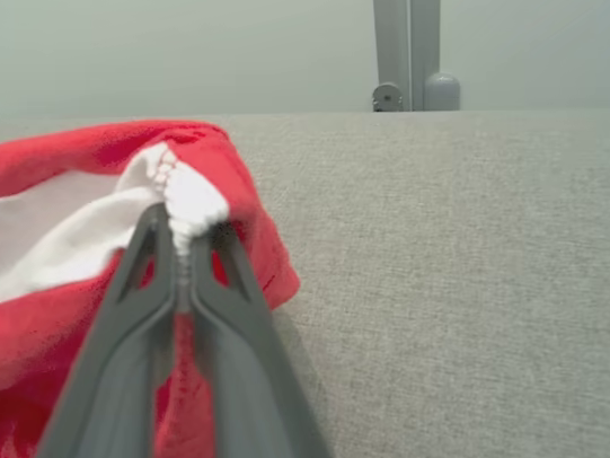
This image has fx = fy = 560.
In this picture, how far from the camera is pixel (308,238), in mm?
It's 315 millimetres away.

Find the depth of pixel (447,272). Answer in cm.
28.8 centimetres.

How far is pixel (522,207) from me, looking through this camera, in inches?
Approximately 12.7 inches.

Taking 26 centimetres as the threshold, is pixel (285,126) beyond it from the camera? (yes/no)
yes

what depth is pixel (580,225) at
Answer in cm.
30.7 centimetres, roughly.

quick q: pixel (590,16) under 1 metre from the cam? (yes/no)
yes

